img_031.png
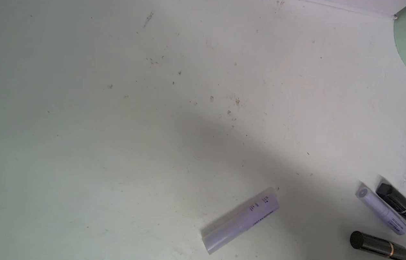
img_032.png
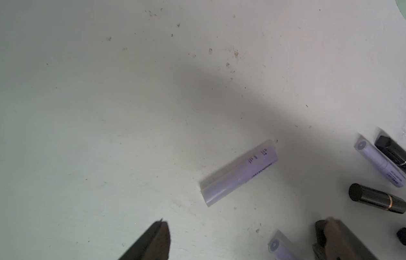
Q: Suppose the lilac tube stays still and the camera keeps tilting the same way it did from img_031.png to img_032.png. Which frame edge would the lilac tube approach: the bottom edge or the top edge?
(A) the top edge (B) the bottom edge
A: A
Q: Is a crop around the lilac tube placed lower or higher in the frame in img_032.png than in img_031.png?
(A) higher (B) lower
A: A
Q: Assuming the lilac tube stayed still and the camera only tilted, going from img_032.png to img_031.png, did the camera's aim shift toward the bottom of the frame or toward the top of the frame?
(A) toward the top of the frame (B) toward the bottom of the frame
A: A
